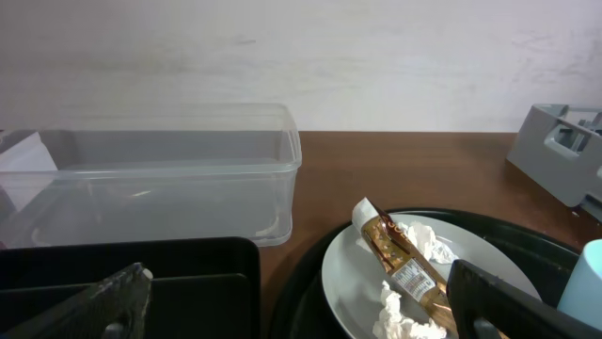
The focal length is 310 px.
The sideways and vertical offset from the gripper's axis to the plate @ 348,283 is 5 centimeters to the right and 15 centimeters down.
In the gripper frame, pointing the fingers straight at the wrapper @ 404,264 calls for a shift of 9 centimeters to the right and 12 centimeters down.
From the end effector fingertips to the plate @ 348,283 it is 22 centimeters.
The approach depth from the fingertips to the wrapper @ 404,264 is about 14 centimeters.
